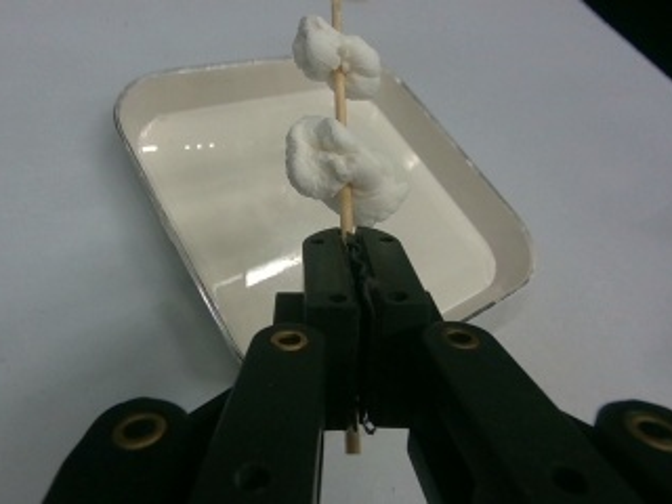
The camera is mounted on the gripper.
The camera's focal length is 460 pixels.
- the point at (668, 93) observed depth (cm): 42
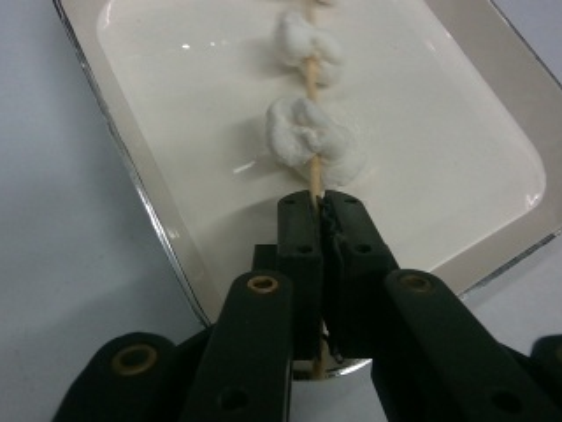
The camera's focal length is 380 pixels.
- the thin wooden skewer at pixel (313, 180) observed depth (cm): 10
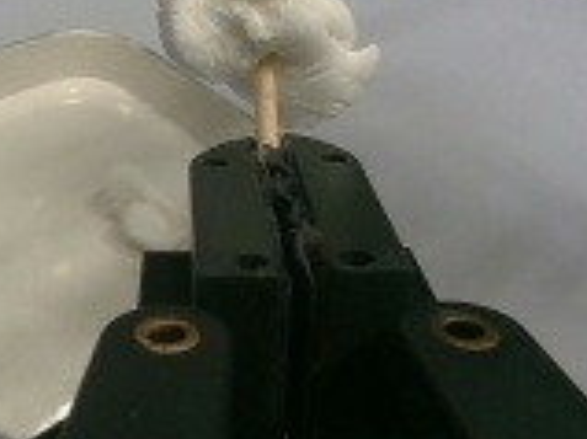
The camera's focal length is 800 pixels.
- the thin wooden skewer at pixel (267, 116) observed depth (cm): 10
